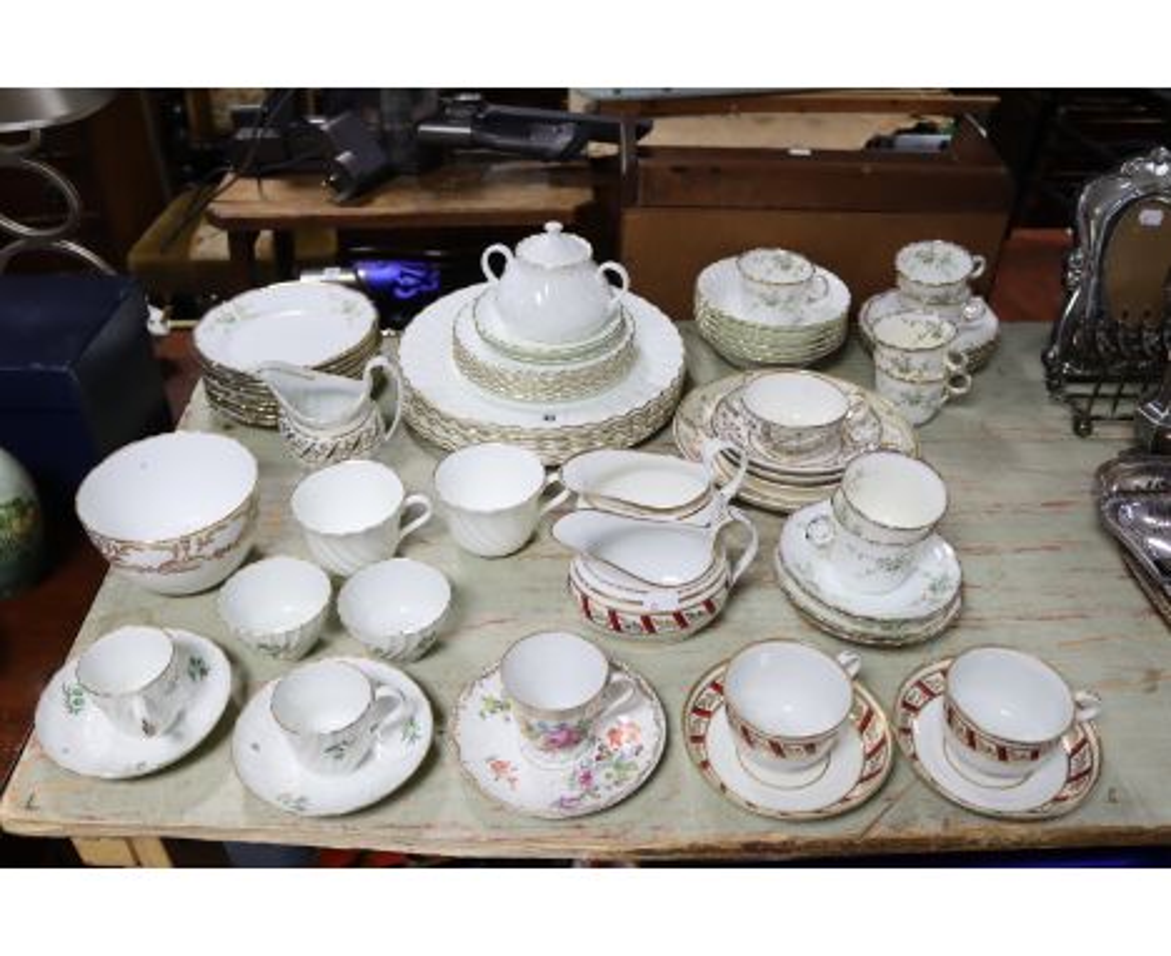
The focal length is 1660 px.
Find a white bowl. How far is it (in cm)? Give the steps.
Position in the image: (173, 509)
Endpoints: (83, 524), (256, 496)
Span in pixels = sqrt((256 - 83)^2 + (524 - 496)^2) = 175 px
True span ≈ 14.0 cm
Distance from the camera = focal length * true span / span in pixels = 1660 * 14.0 / 175 = 132.8 cm
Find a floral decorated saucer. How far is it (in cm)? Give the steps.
Position in the image: (564, 782)
Endpoints: (454, 747), (656, 759)
Span in pixels = sqrt((656 - 454)^2 + (759 - 747)^2) = 202 px
True span ≈ 14.2 cm
Distance from the camera = focal length * true span / span in pixels = 1660 * 14.2 / 202 = 116.7 cm
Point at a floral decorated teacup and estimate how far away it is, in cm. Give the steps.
Position in the image: (561, 694)
Endpoints: (549, 631), (574, 757)
Span in pixels = sqrt((574 - 549)^2 + (757 - 631)^2) = 128 px
True span ≈ 9.1 cm
Distance from the camera = focal length * true span / span in pixels = 1660 * 9.1 / 128 = 118.0 cm
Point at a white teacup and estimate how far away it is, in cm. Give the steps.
Position in the image: (1009, 711)
Endpoints: (944, 711), (1099, 709)
Span in pixels = sqrt((1099 - 944)^2 + (711 - 709)^2) = 155 px
True span ≈ 11.1 cm
Distance from the camera = focal length * true span / span in pixels = 1660 * 11.1 / 155 = 118.9 cm
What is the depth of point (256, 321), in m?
1.495
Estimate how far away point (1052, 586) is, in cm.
130.0
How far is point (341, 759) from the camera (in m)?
1.145
